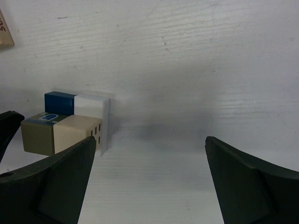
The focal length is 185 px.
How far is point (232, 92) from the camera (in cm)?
15.9
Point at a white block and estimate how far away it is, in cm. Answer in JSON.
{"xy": [92, 107], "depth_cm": 16.9}
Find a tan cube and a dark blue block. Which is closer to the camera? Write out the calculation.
Tan cube: at (70, 135), depth ≈ 14.7 cm
Dark blue block: at (60, 101), depth ≈ 17.1 cm
Depths: 14.7 < 17.1
Closer: tan cube
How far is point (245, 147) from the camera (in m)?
0.171
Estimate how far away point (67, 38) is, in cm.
16.6
